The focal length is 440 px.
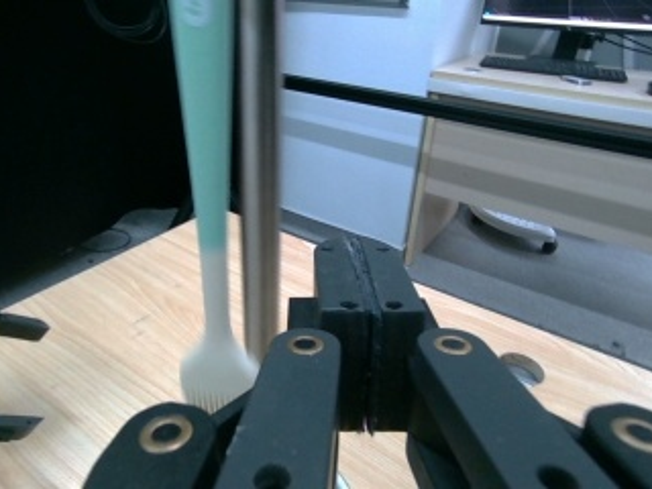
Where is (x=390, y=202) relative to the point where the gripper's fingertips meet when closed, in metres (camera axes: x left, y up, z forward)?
(-0.235, 0.164, 1.562)

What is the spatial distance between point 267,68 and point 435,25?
4.454 feet

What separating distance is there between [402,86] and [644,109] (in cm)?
67.2

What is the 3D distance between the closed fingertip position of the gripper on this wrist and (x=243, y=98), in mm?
95

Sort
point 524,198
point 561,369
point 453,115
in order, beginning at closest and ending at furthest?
point 561,369 → point 453,115 → point 524,198

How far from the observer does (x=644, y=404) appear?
1.537 feet

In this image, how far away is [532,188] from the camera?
1412mm

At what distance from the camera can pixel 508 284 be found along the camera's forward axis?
172.1cm

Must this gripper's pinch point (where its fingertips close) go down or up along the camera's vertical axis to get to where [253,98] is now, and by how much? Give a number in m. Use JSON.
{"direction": "up", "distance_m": 0.063}

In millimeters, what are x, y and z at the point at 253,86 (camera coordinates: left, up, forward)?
(28, 61, 169)

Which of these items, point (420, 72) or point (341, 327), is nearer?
point (341, 327)

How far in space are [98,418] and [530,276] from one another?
1.721 m

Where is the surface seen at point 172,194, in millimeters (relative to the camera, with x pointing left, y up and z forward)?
(634, 206, 1809)

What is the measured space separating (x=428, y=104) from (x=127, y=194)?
1.120 metres

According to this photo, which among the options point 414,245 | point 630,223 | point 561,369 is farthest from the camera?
point 414,245

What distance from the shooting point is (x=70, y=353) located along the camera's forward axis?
477 mm

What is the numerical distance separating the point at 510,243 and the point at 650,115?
92.7cm

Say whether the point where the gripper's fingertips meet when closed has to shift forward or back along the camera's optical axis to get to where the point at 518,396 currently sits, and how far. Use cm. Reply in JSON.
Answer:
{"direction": "back", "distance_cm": 5.4}

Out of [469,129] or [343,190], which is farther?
[343,190]

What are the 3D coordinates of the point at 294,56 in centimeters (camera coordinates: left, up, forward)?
(11.7, 69.9, 163.4)

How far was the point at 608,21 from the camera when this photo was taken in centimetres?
138.4

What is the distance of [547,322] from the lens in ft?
5.035

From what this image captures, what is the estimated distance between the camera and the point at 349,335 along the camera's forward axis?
0.258 feet

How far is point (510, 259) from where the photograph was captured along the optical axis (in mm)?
1880

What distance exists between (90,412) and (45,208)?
118.5 cm

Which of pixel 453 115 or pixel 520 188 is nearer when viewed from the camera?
pixel 453 115

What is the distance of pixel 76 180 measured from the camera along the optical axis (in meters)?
1.418
